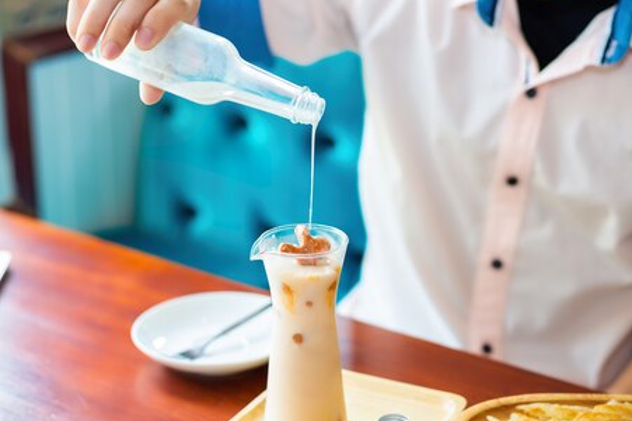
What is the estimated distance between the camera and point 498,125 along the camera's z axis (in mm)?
1517

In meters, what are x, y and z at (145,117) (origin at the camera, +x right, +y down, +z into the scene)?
(-0.40, -0.22, 2.40)

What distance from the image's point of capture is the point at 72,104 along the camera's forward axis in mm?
2356

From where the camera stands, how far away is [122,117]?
98.1 inches

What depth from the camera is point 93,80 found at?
239 centimetres

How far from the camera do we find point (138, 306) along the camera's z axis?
1305mm

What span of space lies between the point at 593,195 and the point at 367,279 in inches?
17.6

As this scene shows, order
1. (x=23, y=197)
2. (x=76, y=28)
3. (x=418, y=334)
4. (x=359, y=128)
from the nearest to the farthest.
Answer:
(x=76, y=28), (x=418, y=334), (x=359, y=128), (x=23, y=197)

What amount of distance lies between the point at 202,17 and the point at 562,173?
22.6 inches

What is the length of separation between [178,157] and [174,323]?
109 centimetres

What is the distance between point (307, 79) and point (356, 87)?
0.37 ft

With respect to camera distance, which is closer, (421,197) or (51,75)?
(421,197)

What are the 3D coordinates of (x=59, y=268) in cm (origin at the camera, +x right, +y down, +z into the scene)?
(-35, 8, 141)

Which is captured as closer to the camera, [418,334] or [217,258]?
[418,334]

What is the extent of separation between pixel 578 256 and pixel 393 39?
0.44 meters

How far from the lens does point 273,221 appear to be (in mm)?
2167

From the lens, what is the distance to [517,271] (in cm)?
158

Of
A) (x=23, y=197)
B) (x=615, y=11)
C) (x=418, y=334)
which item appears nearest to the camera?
(x=615, y=11)

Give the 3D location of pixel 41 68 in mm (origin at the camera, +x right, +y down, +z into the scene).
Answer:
(-611, -316, 2275)

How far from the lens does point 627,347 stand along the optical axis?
160 cm

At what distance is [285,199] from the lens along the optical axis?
6.97ft

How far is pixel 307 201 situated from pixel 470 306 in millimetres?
542

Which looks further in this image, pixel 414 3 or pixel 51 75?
pixel 51 75
